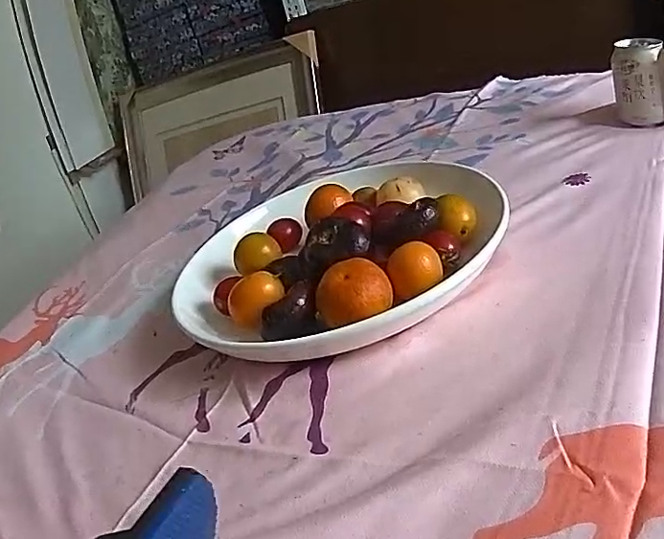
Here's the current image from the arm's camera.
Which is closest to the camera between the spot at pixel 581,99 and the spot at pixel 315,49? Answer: spot at pixel 581,99
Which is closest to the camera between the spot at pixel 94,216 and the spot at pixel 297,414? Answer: spot at pixel 297,414
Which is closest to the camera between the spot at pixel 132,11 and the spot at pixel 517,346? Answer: spot at pixel 517,346
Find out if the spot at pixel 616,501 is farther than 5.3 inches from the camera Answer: yes
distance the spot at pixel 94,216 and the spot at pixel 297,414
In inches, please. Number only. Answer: 61.2
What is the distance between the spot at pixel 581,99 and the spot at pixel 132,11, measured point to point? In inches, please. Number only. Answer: 60.0
